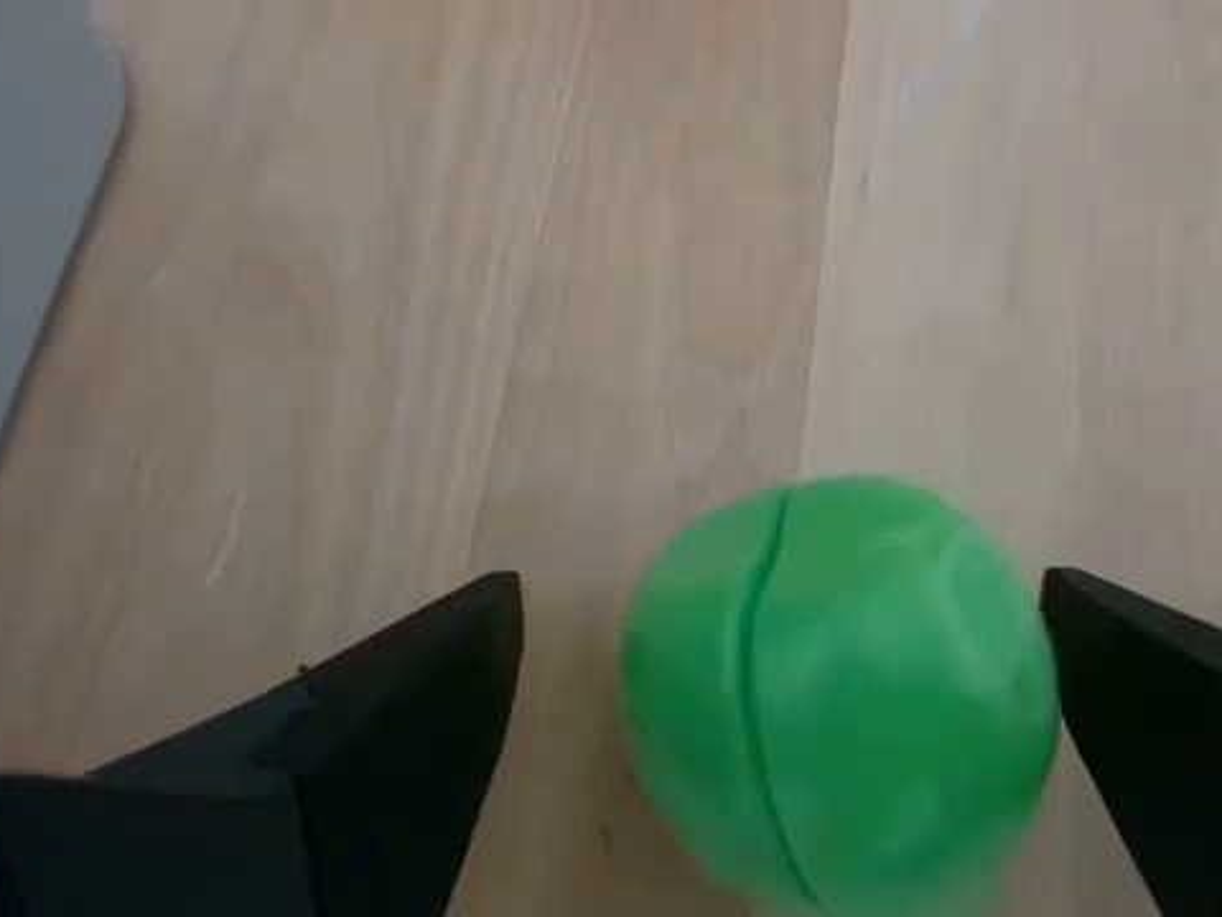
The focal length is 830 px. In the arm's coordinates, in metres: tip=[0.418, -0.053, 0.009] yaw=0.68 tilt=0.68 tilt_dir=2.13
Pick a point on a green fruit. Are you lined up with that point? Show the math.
Green fruit: pixel (843, 676)
Where the gripper would land if lowered straight down: (778, 601)
Error right in the image ≈ 0.001 m
Error up in the image ≈ -0.011 m
Image right, in the arm's axes = (cos(yaw), sin(yaw)) = (cos(0.68), sin(0.68)) = (0.778, 0.629)
Image up, in the arm's axes = (-sin(yaw), cos(yaw)) = (-0.629, 0.778)
Move = error right * image right + error up * image up = 0.001 * (0.778, 0.629) + (-0.011) * (-0.629, 0.778) = (0.008, -0.008) m
Target = tip + move = (0.418, -0.053) + (0.008, -0.008) = (0.426, -0.061) m
Distance to move = sqrt(0.008^2 + (-0.008)^2) = 0.011 m
Lined up (within 0.02 m)? 0.011 < 0.02, so yes
